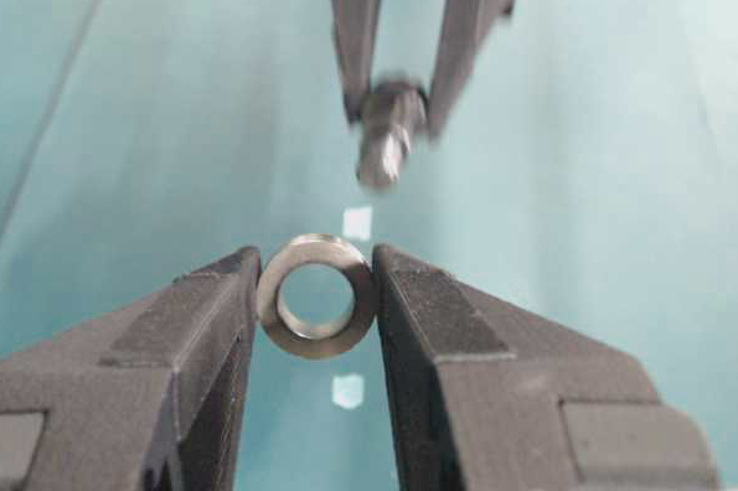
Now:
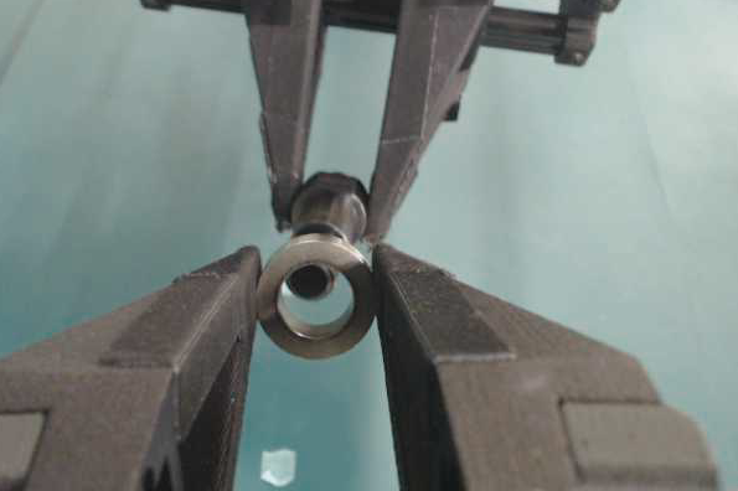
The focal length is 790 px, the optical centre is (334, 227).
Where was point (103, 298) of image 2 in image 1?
[186, 221]
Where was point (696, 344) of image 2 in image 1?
out of view
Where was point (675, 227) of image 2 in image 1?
[721, 151]
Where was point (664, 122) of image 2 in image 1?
[712, 52]
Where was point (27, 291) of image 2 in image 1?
[120, 216]
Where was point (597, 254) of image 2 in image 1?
[644, 178]
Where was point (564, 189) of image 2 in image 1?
[613, 117]
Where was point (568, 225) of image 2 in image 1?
[616, 150]
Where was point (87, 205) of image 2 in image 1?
[167, 140]
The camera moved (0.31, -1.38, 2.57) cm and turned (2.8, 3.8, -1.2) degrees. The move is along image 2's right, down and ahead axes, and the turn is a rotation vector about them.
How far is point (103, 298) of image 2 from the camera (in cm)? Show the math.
Match in image 1: (186, 221)
Lens distortion: small
With the camera's turn undone = (186, 221) rotated by (-2.8, -3.8, 1.2) degrees = (131, 256)
Disparity in y = 256 - 298 = -42 px
Pixels from centre = 256 - 227 = 29 px
Depth = (focal length × move down - pixels from centre × move ahead) / disparity = (790 × (-1.38) - 29 × 2.57) / (-42) = (-1090.2 - 74.53) / (-42) = -1164.73 / (-42) = 27.7 cm
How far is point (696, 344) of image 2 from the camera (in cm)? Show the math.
Match in image 1: out of view, so can't triangulate
Depth ≈ 31.8 cm
